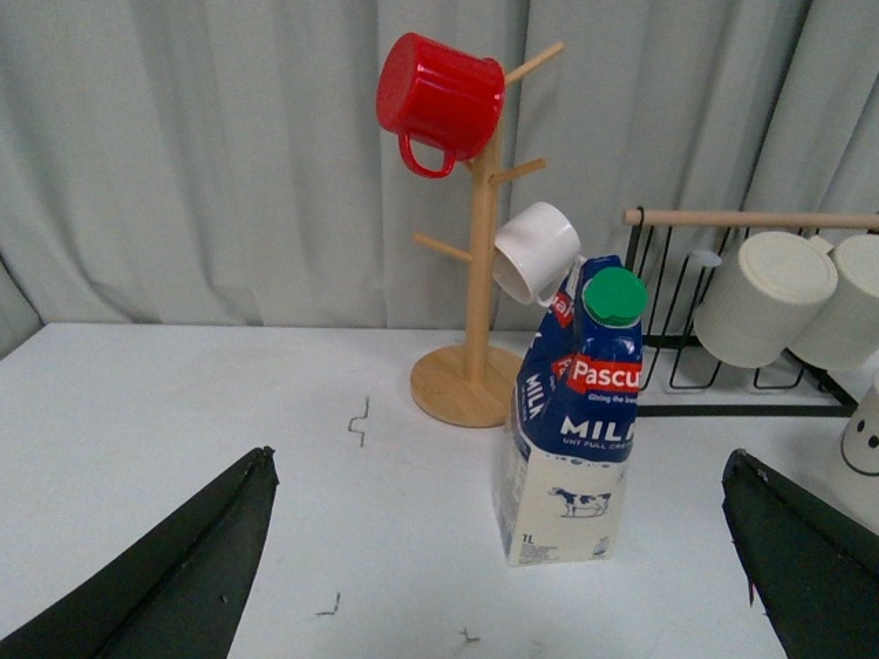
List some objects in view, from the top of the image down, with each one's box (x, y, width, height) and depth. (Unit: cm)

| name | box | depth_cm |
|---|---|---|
| red mug | [376, 33, 129, 145] | 35.8 |
| wooden mug tree | [411, 43, 153, 384] | 52.8 |
| white mug | [493, 202, 88, 106] | 46.4 |
| black dish rack | [624, 207, 255, 210] | 56.7 |
| white mug | [694, 231, 144, 137] | 41.8 |
| white mug | [788, 235, 91, 136] | 45.0 |
| milk carton | [493, 257, 154, 307] | 31.5 |

